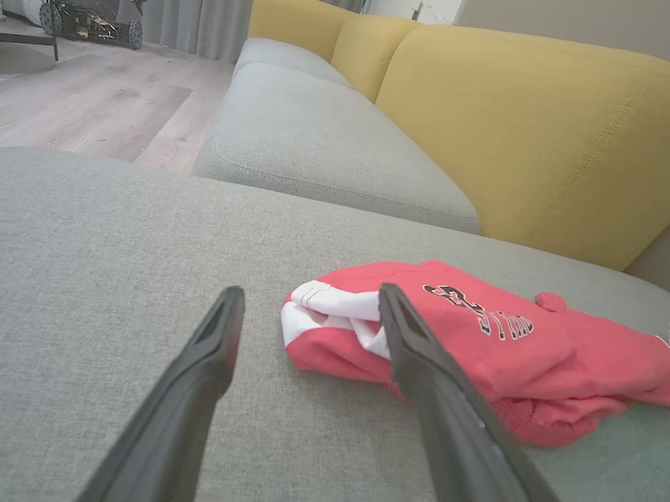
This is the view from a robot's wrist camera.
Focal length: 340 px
Compute the depth difference, the spot at pixel (393,52) minus the spot at pixel (188,327). [inches] Answer: The spot at pixel (393,52) sits 50.7 inches further back.
How much farther from the viewer is the spot at pixel (117,108) than the spot at pixel (493,104)? [inches] Answer: Something like 25.9 inches.
Where along the depth axis is the spot at pixel (666,120), counting from the camera? [inches] Answer: Close to 22.0 inches.
From the camera's viewpoint, is the spot at pixel (500,312) closer in than the spot at pixel (133,429)? (Y/N) Answer: N
If you measured straight from the spot at pixel (500,312) to the spot at pixel (133,429) with a ruler, what would you get? [inches] Answer: Straight line: 8.3 inches.
